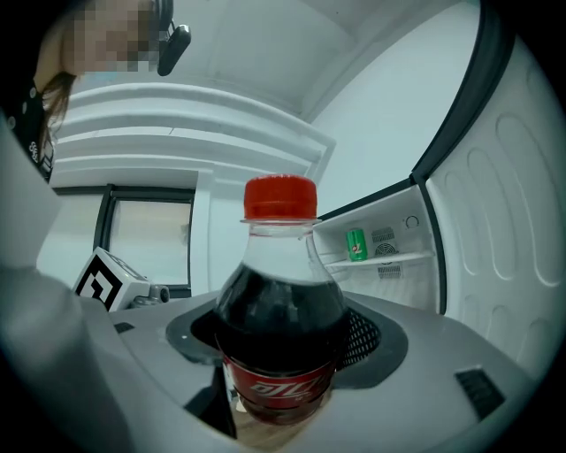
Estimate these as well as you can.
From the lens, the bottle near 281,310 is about 0.062 meters away.
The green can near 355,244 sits 0.426 meters from the camera.
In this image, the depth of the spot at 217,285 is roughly 0.816 meters.
